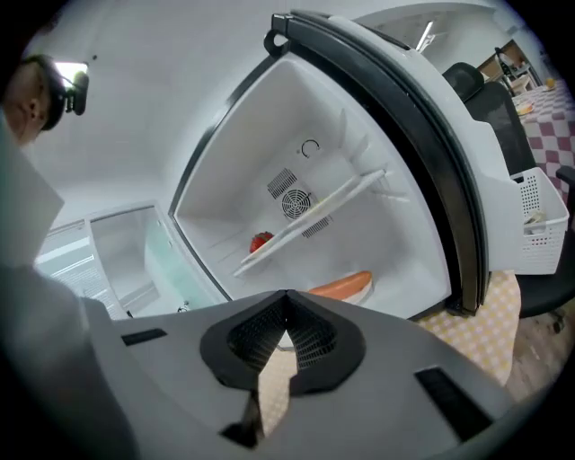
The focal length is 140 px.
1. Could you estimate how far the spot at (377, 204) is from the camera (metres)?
I'd say 0.288 metres.
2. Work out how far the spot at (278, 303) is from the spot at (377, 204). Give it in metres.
0.317 metres
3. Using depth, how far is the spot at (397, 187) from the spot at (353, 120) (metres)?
That's roughly 0.096 metres.
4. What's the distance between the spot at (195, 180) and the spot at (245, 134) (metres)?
0.116 metres or so.
